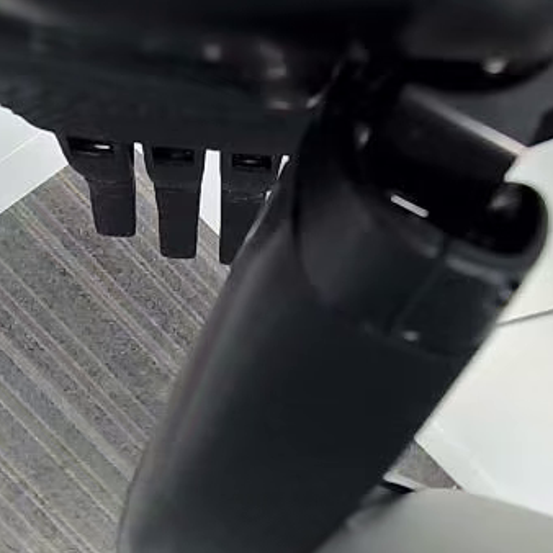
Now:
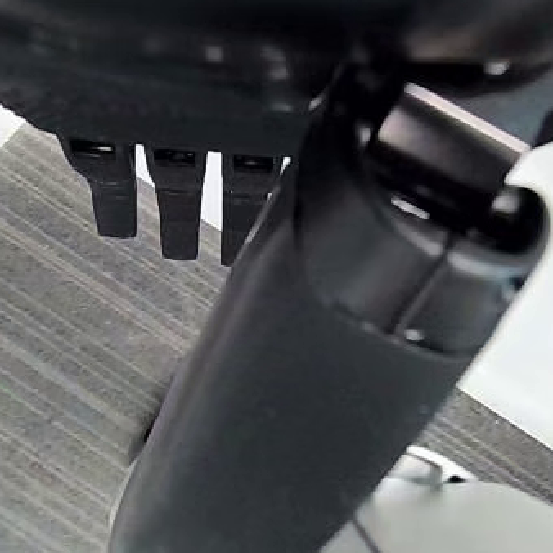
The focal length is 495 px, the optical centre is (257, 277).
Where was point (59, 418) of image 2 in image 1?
[73, 466]
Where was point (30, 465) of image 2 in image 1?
[33, 511]
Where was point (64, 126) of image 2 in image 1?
on the gripper
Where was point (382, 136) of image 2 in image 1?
moved
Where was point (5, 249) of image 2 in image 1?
[53, 270]
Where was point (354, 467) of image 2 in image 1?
on the gripper
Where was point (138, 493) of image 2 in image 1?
on the gripper
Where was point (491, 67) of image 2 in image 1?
on the gripper
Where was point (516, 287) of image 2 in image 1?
on the gripper
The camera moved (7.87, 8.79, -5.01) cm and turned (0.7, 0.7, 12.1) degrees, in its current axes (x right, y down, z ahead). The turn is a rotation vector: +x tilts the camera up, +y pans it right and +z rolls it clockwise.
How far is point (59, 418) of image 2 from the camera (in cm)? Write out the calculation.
In image 1: (73, 466)
Lens distortion: small
Without the rotation = (73, 466) rotated by (-0.7, -0.7, -12.1) degrees = (110, 509)
Shift in y = 509 - 418 = 91 px
Pixels from centre = 509 - 277 = 232 px
Depth = (focal length * move down - pixels from centre * move ahead) / shift = (495 * 8.79 - 232 * (-5.01)) / 91 = (4351.05 - (-1162.32)) / 91 = 5513.37 / 91 = 60.6 cm
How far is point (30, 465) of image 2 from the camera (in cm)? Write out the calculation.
In image 1: (33, 511)
Lens distortion: small
Without the rotation = (33, 511) rotated by (-0.7, -0.7, -12.1) degrees = (80, 563)
Shift in y = 563 - 465 = 98 px
Pixels from centre = 563 - 277 = 286 px
Depth = (focal length * move down - pixels from centre * move ahead) / shift = (495 * 8.79 - 286 * (-5.01)) / 98 = (4351.05 - (-1432.86)) / 98 = 5783.91 / 98 = 59.0 cm
